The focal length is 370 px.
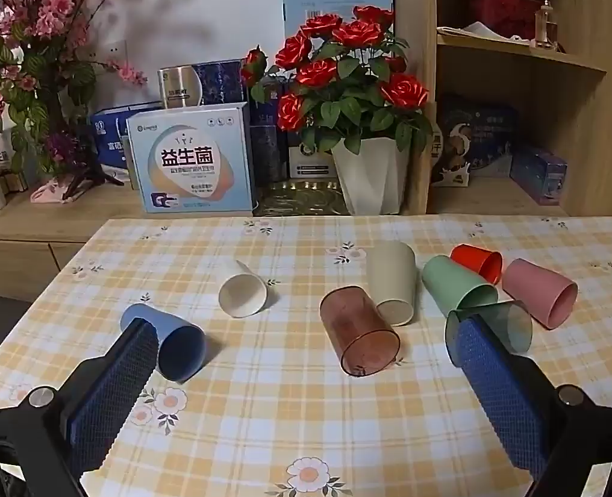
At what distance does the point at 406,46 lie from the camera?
1.882 feet

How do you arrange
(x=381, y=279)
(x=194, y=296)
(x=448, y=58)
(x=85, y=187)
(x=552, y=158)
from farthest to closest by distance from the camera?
(x=85, y=187), (x=448, y=58), (x=552, y=158), (x=194, y=296), (x=381, y=279)

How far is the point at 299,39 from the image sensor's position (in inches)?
22.14

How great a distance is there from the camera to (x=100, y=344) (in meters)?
0.442

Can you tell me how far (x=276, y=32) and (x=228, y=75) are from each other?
0.736ft

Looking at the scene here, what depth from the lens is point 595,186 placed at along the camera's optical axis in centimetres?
65.6

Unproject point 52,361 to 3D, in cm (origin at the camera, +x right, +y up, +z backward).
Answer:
(-34.5, -16.4, -40.6)

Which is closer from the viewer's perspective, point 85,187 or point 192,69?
point 192,69

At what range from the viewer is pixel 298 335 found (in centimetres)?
46.7

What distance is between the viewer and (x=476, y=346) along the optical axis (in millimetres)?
99

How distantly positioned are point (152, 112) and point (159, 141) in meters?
0.075

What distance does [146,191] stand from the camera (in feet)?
2.684

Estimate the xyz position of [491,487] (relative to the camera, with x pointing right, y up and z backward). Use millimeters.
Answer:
(173, -232, -265)

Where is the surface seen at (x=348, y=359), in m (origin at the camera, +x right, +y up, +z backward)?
(0.045, -0.118, -0.381)

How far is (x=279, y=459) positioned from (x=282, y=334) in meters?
0.177

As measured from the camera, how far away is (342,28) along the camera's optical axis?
0.508 metres

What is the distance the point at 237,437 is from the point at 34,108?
41.20 inches

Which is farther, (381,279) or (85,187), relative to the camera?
(85,187)

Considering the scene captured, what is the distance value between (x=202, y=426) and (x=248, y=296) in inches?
8.08

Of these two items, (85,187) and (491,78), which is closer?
(491,78)

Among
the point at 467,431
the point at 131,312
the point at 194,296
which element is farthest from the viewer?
the point at 194,296

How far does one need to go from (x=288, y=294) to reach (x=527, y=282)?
0.345 m

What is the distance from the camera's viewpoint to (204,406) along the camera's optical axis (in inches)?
14.64
